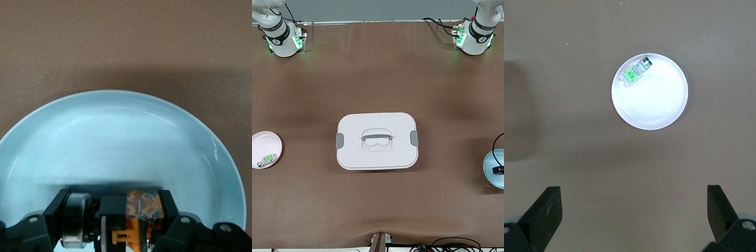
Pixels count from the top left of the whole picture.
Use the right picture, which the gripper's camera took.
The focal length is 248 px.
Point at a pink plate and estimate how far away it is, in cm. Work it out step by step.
Position in the image: (656, 102)
Opposite edges: (611, 91), (688, 91)
Size in pixels = 688 - 611 = 77 px
Physical size ≈ 18.8 cm
Distance = focal length · physical size / size in pixels = 248 · 18.8 / 77 = 60.6 cm
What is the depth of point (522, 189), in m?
0.65
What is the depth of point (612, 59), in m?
0.61
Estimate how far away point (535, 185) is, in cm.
64.7
